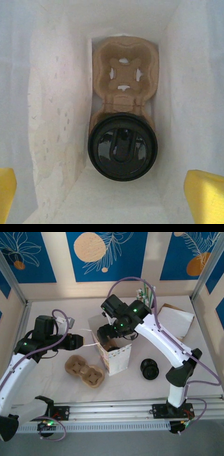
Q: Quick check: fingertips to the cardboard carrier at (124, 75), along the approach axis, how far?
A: Roughly 25.5 centimeters.
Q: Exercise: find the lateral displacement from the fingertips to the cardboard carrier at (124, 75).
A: Right 4.4 centimeters.
